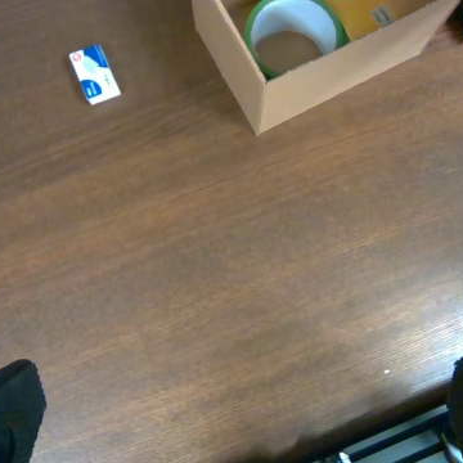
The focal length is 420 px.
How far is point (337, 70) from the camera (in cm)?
35.1
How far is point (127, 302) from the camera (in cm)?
38.2
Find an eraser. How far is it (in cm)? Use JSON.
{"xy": [91, 68], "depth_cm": 39.9}
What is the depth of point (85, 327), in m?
0.378
